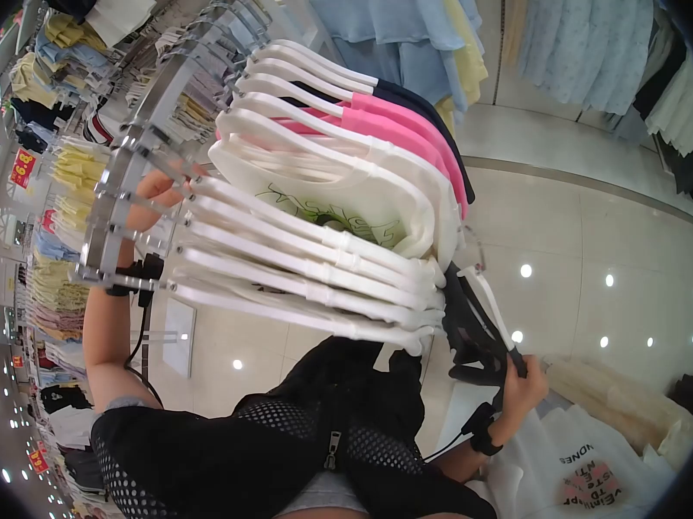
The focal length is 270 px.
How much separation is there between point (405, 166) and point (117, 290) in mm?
367

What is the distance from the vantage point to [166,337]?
1921 mm

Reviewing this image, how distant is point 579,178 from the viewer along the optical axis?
1337 millimetres

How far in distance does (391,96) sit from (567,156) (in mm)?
1853

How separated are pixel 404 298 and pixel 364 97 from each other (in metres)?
0.233

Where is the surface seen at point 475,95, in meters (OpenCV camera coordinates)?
(0.213, -0.266, 0.336)

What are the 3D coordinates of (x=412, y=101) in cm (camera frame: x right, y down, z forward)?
(8.5, -19.8, 28.5)

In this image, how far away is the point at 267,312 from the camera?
23.8 cm

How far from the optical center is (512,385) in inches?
12.49

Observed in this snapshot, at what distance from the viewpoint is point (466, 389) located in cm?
108.3

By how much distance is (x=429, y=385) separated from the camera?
1247 mm

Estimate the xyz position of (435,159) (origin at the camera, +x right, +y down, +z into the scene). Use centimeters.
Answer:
(11.4, -12.6, 30.7)

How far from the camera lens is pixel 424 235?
359mm

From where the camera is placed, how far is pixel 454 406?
3.661ft

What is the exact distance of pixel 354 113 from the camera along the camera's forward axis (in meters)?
0.266
